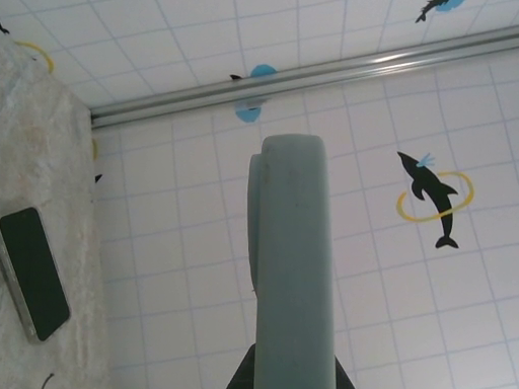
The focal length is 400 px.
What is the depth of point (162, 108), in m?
0.711
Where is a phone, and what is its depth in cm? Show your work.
Position in the image: (17, 232)
Edges: (12, 213), (50, 336)
Size in the image = sqrt((50 - 12)**2 + (336 - 213)**2) = 129 px
Real size ~ 14.4 cm
Depth = focal length * real size / size in the image = 400 * 14.4 / 129 = 44.7 cm
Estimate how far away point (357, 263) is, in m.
0.672
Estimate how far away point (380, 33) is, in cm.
65.3
